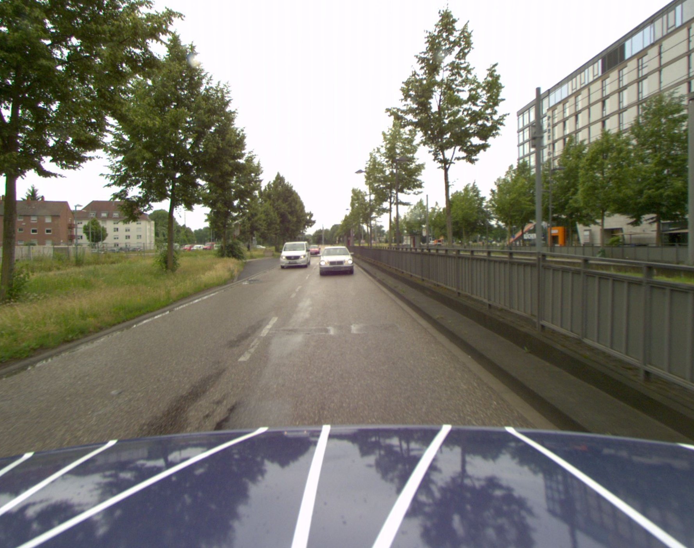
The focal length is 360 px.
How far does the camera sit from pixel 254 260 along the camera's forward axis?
32.9 metres

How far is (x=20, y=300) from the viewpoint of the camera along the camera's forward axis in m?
9.43

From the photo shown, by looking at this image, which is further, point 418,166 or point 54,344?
point 418,166

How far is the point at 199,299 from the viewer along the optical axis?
455 inches

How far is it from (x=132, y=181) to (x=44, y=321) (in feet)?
43.8

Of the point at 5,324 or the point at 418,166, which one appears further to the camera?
the point at 418,166

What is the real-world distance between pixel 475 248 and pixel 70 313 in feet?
120

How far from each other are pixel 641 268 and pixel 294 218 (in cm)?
4826

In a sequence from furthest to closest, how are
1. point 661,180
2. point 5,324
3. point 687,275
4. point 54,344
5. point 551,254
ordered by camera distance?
point 661,180 → point 551,254 → point 687,275 → point 5,324 → point 54,344

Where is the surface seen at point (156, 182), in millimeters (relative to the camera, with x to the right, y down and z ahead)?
(-11541, -5478, 20479)

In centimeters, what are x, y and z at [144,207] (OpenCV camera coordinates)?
(-1134, -367, 1899)

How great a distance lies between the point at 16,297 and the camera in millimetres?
9505

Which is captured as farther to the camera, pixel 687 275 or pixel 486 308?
pixel 687 275

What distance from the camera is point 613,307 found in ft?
10.8

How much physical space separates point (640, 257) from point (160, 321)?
21.2 m

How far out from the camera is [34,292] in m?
10.5

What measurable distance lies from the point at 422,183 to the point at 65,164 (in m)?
15.8

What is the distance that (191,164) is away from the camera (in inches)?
718

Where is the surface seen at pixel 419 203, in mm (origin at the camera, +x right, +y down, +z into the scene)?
(11820, -11779, 59037)

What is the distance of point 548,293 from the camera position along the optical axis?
4228mm

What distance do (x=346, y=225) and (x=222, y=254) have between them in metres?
32.0

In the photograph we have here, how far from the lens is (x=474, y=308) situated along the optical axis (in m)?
6.84

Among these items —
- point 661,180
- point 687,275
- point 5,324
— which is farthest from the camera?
point 661,180
